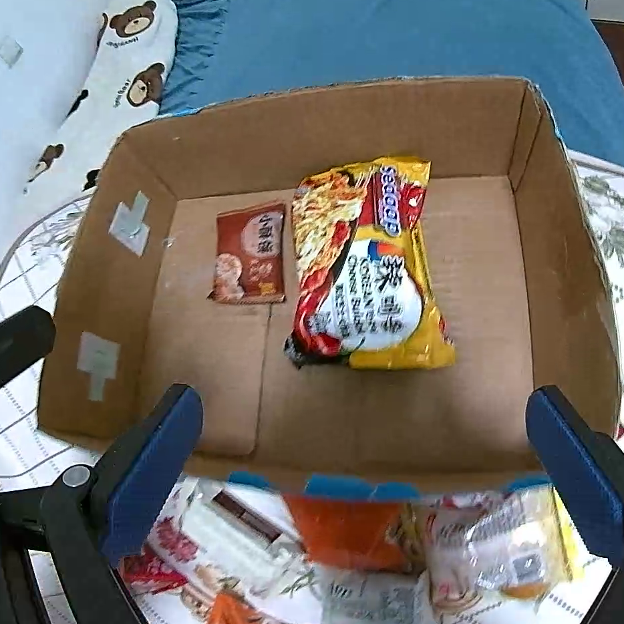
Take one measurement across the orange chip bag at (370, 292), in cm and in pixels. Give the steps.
True span ≈ 15.1 cm
Edge pixels: (370, 162), (370, 368)
Span in pixels = 368 − 162 = 206 px
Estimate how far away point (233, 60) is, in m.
0.977
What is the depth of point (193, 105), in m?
0.954
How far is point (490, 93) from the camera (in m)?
0.248
